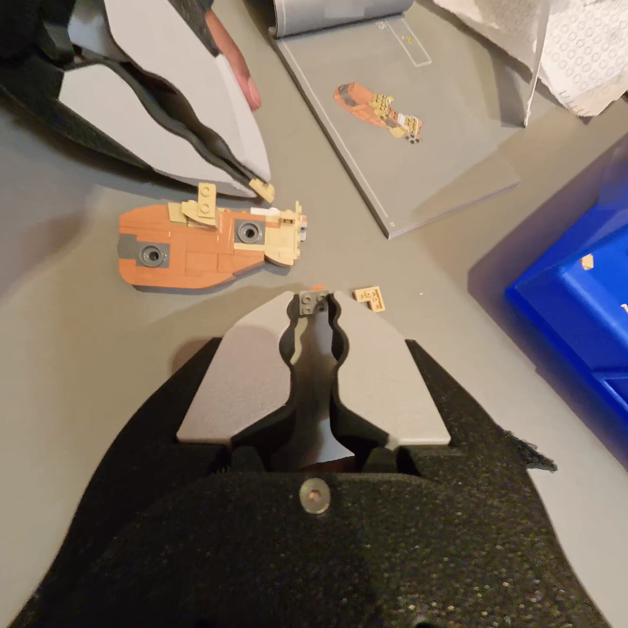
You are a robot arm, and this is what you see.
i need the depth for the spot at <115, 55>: 4.9 inches.
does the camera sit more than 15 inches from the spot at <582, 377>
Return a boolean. False
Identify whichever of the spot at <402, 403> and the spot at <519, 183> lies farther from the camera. The spot at <519, 183>.
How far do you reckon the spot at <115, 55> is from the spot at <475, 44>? 11.9 inches.
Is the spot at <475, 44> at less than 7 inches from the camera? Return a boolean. False
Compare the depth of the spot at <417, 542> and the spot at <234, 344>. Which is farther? The spot at <234, 344>.
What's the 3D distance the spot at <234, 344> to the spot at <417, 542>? 2.8 inches.
